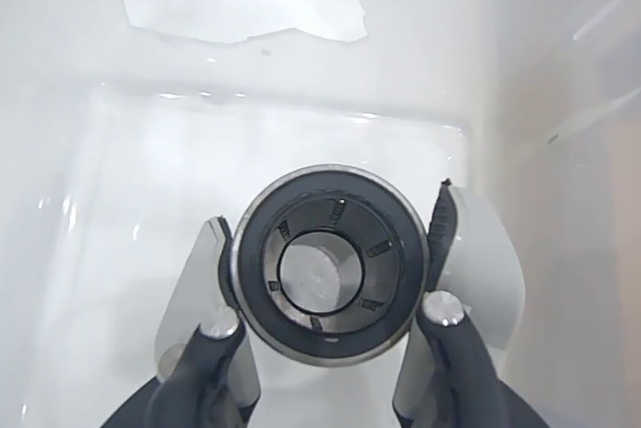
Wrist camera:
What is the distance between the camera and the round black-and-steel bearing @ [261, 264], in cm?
10.5 cm

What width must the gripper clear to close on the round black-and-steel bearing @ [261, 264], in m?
0.049 m

